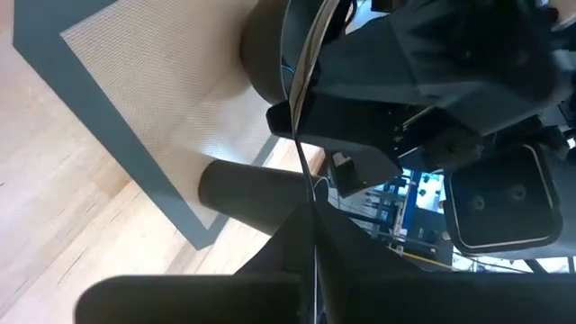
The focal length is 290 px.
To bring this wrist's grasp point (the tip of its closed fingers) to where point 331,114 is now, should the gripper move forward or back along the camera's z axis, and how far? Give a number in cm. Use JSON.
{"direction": "forward", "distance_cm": 2.0}

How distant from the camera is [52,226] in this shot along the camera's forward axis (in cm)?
19.4

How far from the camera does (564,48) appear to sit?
0.301ft

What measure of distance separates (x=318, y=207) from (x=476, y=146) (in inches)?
3.84

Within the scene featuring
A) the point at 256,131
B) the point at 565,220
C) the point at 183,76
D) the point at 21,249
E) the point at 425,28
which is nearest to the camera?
the point at 425,28

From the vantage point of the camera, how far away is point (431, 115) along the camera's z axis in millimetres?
149

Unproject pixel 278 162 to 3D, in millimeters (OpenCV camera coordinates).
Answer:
(-14, -2, 495)

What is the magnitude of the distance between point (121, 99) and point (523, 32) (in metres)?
0.239

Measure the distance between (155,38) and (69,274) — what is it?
192 mm

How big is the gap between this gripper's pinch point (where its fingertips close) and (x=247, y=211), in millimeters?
192

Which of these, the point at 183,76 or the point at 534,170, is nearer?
the point at 534,170

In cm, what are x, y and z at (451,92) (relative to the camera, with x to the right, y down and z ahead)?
(5.9, -2.6, 10.5)

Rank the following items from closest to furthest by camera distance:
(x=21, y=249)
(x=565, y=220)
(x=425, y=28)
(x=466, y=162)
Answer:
(x=425, y=28) < (x=565, y=220) < (x=466, y=162) < (x=21, y=249)

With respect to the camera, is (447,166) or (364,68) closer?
(364,68)

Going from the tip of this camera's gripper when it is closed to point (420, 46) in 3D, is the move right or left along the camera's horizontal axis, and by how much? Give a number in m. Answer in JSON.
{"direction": "right", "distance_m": 0.034}

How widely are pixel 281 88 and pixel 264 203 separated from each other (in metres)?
0.116

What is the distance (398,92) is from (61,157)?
0.209 metres

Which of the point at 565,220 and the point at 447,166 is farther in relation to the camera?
the point at 447,166

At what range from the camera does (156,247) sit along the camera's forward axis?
284 millimetres

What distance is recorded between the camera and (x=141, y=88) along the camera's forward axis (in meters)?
0.234

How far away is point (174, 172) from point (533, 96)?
10.65 inches

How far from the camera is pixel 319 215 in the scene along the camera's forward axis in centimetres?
8.9

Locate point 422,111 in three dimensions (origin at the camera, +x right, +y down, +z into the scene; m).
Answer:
(0.070, -0.027, 0.149)

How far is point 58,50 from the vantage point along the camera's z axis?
0.177 metres

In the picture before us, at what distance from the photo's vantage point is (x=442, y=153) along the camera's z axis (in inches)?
5.89

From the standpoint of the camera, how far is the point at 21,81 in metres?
0.163

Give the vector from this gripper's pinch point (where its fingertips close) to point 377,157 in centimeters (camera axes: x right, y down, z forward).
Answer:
(3.6, -2.2, 3.9)
